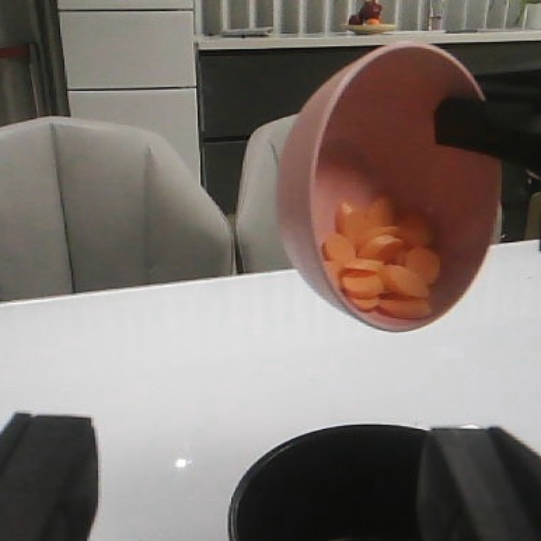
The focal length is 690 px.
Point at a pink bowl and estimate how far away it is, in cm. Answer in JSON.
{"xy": [360, 146], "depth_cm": 34.9}
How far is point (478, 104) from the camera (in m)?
0.321
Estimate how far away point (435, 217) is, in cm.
35.9
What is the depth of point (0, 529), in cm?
7.7
